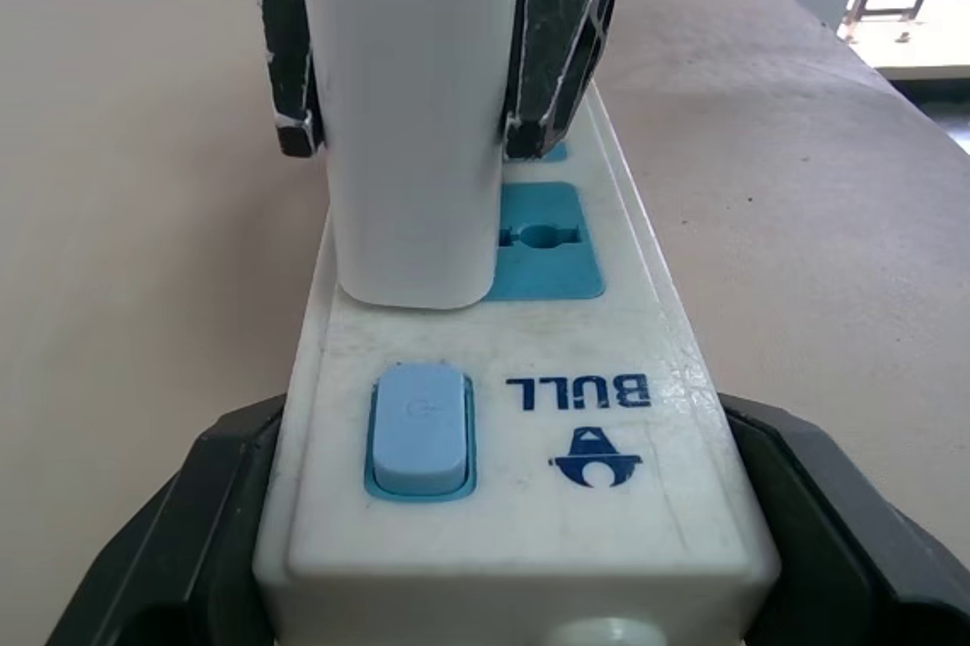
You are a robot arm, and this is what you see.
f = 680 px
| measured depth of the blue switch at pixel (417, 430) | 8.2 cm |
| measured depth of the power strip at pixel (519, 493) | 7.9 cm |
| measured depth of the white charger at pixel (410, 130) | 7.9 cm |
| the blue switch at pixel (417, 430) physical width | 1.2 cm |
